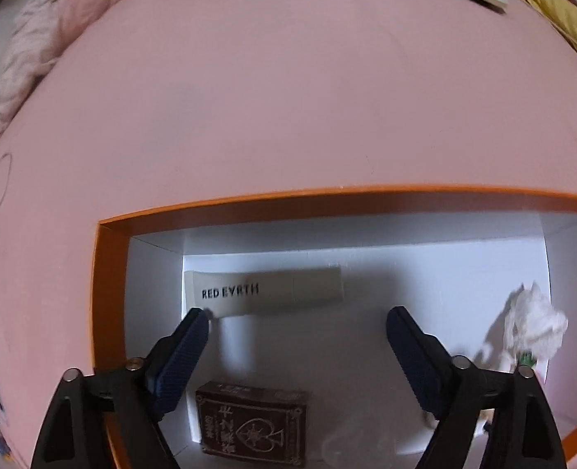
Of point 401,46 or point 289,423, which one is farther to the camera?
point 401,46

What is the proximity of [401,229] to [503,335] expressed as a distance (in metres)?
0.095

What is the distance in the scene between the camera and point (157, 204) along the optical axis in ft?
0.472

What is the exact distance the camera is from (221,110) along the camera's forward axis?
0.511 feet

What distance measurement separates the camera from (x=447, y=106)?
5.29 inches

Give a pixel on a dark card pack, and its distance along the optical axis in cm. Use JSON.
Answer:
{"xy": [252, 429], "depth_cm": 9.2}

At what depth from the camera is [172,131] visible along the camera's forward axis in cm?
15.8

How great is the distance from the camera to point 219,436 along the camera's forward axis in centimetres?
9.2

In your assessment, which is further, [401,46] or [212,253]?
[401,46]

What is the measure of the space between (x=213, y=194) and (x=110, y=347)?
9.8 centimetres

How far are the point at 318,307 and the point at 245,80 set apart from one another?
0.161 metres

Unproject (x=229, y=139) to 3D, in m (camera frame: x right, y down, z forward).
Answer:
(-0.037, -0.059, 0.148)

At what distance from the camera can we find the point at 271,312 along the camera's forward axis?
118 millimetres

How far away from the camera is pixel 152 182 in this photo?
149 millimetres

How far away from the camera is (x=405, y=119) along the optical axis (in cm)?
13.5

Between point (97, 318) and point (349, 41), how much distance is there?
0.802 feet

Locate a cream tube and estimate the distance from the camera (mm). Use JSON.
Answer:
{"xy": [265, 293], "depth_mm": 120}

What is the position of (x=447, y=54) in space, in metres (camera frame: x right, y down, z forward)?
(0.136, -0.159, 0.147)

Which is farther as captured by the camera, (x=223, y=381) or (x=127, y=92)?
(x=127, y=92)

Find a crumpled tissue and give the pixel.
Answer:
(536,328)
